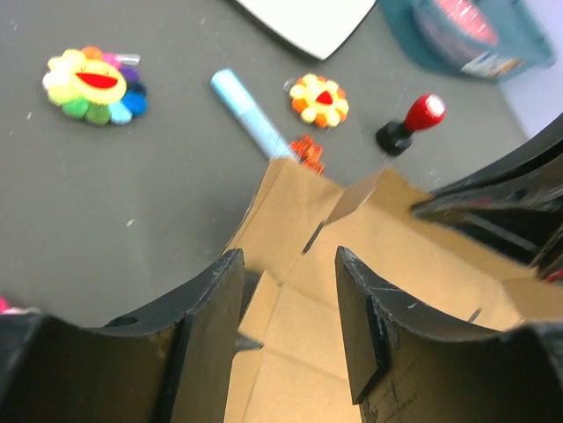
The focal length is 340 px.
Query: If the gripper moved left, as seen from its wrist camera, would that carry it toward the flower toy at (89, 81)?
Result: yes
Query: If a tape measure were stretched from the flower toy at (89, 81) to the light blue marker at (230, 88), which way would it unroll in the image, left or right?
Result: right
Query: If I crop the image to keep only what lies left of the gripper, will the light blue marker at (230, 88) still be in the crop?
Result: yes
